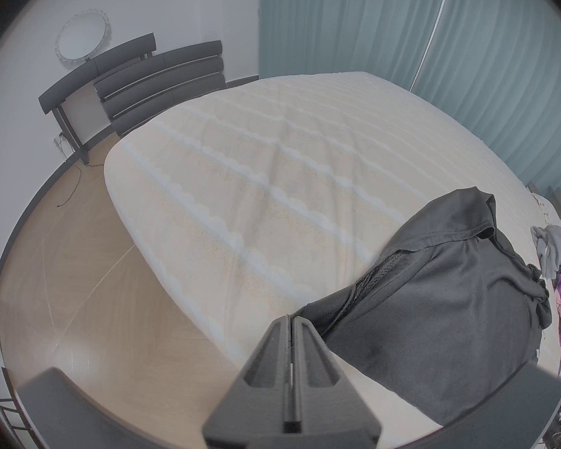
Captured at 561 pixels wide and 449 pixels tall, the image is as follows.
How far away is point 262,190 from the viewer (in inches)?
7.83

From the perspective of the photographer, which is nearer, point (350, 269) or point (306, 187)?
point (350, 269)

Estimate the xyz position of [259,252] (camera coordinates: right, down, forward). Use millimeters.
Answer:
(-20, 26, 161)

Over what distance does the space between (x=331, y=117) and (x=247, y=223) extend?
304 mm

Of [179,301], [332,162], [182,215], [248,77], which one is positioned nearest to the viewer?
[179,301]

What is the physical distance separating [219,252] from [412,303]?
19.1 cm

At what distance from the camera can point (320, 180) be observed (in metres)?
0.21

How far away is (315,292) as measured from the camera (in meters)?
0.14

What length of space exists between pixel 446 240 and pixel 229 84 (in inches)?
88.99

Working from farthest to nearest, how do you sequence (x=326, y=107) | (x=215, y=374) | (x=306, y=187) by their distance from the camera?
(x=215, y=374) > (x=326, y=107) > (x=306, y=187)

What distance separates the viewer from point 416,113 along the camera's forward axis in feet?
1.53

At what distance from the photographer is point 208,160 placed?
0.23m

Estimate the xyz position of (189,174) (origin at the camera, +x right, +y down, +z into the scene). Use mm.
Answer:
(-122, -68, 212)

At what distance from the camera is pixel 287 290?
0.14 m

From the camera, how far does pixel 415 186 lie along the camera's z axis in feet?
0.75

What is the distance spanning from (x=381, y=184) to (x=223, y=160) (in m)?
0.23

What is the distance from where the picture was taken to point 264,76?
167.0 cm

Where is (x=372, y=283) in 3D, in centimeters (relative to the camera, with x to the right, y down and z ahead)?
(8.0, 5.1, 13.2)

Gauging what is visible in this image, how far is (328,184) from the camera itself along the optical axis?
0.21m

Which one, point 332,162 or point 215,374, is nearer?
point 332,162

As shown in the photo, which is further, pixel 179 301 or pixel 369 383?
pixel 179 301

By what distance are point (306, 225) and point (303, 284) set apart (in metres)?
0.06

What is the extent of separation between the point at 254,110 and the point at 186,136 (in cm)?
14.9
